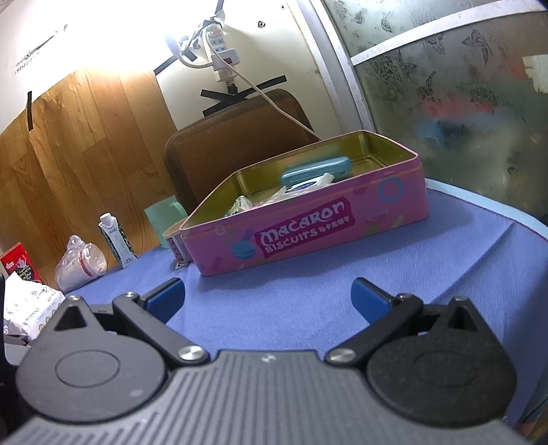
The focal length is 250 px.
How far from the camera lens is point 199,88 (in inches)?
21.78

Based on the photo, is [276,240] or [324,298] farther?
[276,240]

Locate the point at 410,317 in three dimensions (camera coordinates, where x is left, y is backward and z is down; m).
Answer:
(-0.050, -0.070, 0.033)

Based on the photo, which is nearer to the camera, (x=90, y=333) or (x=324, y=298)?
(x=90, y=333)

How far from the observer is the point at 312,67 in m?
0.60

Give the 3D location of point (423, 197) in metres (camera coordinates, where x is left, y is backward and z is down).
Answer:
(-0.170, -0.229, -0.023)

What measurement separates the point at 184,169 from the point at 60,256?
0.48 meters

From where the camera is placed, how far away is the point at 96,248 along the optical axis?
1.805 feet

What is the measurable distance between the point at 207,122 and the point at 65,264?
1.680 feet

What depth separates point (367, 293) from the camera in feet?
0.34

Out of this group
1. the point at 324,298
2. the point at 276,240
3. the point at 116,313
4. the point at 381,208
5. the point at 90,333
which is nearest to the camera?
the point at 90,333

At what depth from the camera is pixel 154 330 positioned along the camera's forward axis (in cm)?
6.6

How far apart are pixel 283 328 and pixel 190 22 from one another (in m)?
0.71

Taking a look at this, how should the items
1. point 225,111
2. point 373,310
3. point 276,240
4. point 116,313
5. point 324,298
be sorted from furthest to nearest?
point 225,111 → point 276,240 → point 324,298 → point 373,310 → point 116,313

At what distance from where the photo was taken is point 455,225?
0.663 feet

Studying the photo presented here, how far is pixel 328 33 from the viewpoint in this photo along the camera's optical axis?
519mm

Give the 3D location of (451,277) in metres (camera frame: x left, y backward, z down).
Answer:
(-0.148, -0.154, 0.046)

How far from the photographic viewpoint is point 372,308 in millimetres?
100

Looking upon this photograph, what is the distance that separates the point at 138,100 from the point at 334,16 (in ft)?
1.76

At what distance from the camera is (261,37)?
0.55m

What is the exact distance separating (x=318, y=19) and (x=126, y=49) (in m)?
0.51

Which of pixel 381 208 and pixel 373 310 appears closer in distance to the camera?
pixel 373 310

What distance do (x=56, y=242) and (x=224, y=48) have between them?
2.323ft
